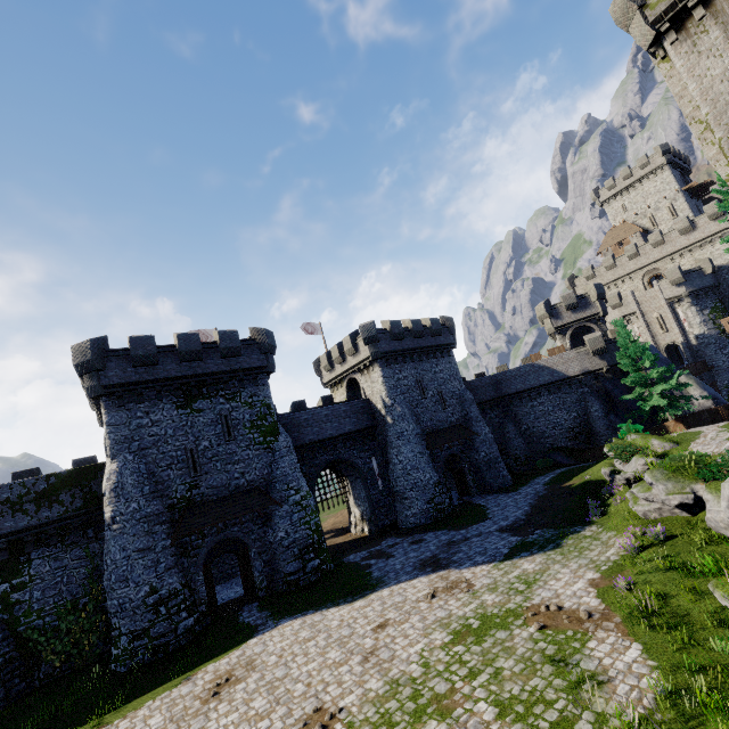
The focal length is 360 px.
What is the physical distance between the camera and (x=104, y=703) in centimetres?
1484

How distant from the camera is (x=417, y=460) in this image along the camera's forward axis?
2984cm

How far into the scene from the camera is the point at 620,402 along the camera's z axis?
35.0 meters

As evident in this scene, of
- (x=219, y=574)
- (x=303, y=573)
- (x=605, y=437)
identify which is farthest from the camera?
(x=605, y=437)

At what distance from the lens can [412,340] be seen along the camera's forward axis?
113ft

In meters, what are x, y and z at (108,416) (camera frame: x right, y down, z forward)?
(-14.59, 2.96, 20.80)

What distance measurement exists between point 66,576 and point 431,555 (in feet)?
66.6

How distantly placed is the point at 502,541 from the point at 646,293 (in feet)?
148

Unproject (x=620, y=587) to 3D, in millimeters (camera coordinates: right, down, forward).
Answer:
(7564, 6587, 10781)

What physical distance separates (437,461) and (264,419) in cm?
1574

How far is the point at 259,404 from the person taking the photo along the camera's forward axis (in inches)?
1001

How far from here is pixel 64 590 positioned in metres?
19.9

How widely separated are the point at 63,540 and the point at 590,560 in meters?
26.7

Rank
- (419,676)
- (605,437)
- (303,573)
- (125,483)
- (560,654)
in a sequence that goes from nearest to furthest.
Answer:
(560,654) < (419,676) < (125,483) < (303,573) < (605,437)

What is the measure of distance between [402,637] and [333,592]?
26.0 feet

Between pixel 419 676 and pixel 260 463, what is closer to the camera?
pixel 419 676

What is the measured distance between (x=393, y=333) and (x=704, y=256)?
143 feet

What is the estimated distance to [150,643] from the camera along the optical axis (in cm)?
1781

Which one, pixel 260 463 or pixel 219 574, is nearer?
pixel 260 463

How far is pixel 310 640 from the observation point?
14.7 metres

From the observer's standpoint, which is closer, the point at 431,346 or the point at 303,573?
the point at 303,573

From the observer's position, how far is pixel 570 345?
41438 millimetres

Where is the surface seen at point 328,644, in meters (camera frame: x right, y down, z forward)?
(-1.39, 10.79, 14.07)
